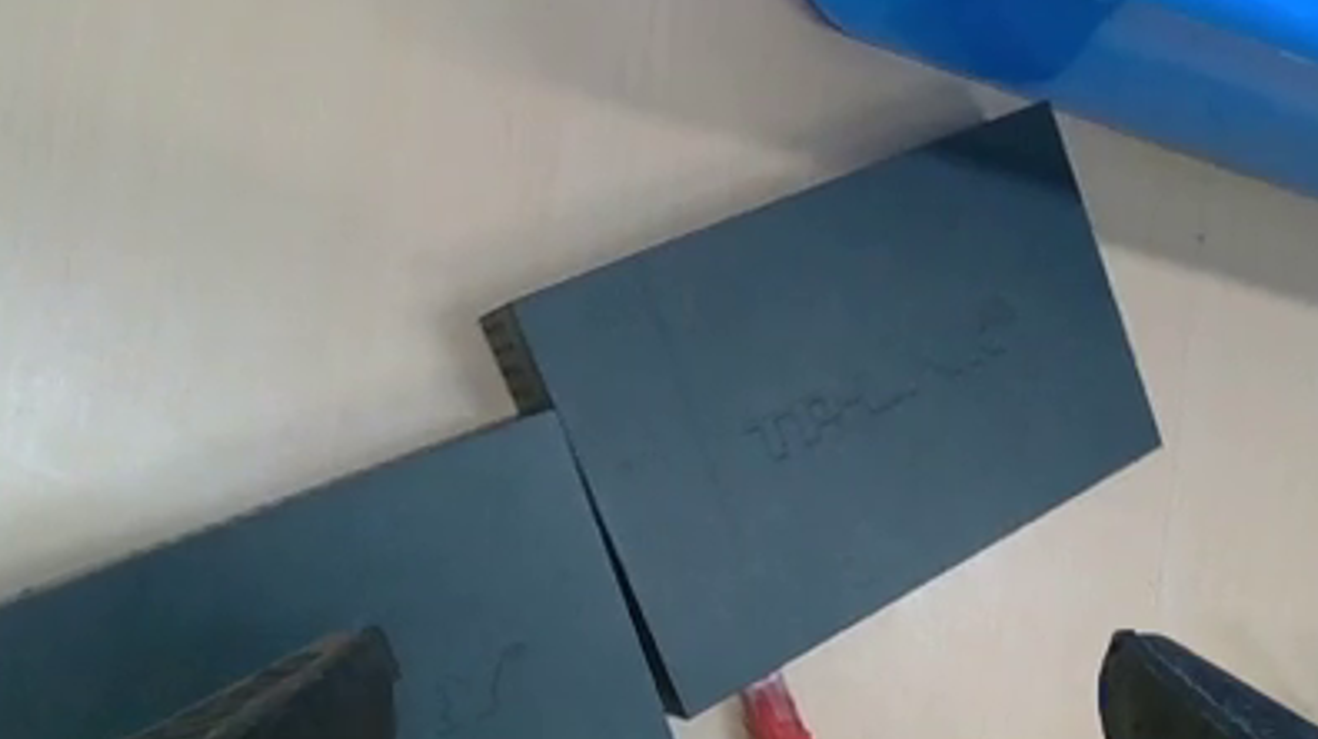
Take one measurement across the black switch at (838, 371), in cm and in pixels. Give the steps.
Actual size ≈ 9.7 cm
Opposite edges: (773, 205), (921, 583)
Size in the image = √((921 − 773)² + (583 − 205)²) = 406 px
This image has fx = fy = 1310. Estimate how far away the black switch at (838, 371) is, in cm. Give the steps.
Depth = focal length × actual size / size in the image = 1310 × 9.7 / 406 = 31.3 cm
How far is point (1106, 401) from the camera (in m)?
0.349
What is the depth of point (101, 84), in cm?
25.4
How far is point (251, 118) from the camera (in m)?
0.268
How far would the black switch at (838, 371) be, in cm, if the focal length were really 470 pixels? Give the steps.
Depth = focal length × actual size / size in the image = 470 × 9.7 / 406 = 11.2 cm
